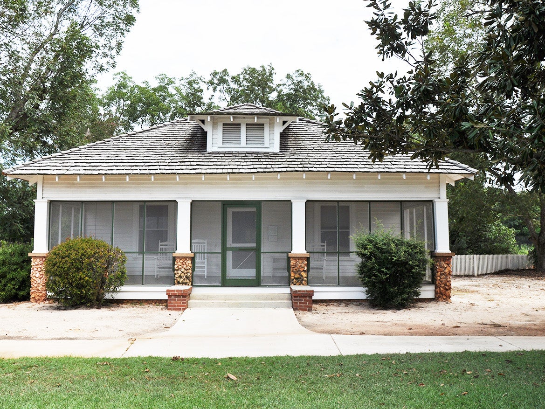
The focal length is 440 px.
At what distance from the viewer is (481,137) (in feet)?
17.3

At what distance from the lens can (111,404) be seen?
462 cm

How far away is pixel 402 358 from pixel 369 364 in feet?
2.01

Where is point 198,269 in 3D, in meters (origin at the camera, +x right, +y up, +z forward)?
(-2.15, -1.88, 12.83)

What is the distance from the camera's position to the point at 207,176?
41.2 ft

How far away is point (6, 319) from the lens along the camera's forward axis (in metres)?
9.76

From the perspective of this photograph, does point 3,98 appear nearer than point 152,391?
No

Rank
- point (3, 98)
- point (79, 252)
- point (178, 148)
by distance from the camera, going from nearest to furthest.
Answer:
1. point (79, 252)
2. point (178, 148)
3. point (3, 98)

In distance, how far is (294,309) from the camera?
11281 mm

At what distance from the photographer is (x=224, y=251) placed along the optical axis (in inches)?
497

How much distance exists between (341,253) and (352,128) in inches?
241

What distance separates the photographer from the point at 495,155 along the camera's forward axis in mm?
5806

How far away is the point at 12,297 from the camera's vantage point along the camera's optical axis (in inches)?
492

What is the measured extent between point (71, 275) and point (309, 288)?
5.93 meters

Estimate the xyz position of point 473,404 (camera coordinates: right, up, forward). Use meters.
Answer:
(2.11, -2.10, 4.72)

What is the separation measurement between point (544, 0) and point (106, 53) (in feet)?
74.8

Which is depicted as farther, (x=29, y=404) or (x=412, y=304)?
(x=412, y=304)

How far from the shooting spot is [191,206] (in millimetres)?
12749

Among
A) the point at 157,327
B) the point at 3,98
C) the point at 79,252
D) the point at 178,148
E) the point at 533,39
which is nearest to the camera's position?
the point at 533,39

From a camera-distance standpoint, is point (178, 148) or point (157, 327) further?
point (178, 148)

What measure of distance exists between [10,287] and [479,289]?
15.2 m

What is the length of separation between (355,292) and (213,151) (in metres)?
5.95

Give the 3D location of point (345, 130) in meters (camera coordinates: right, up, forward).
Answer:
(1.24, 1.26, 7.56)
